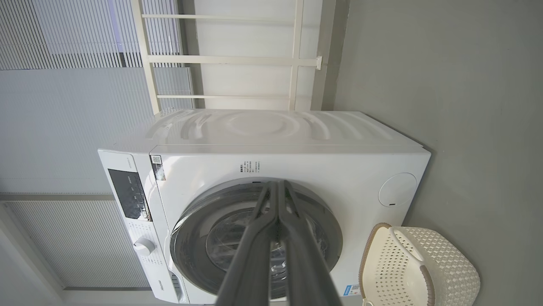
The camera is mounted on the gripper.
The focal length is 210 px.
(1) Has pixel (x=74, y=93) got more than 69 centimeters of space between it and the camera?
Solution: Yep
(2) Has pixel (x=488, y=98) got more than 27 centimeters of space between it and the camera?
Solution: Yep
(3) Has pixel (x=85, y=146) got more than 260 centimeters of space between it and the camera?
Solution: Nope
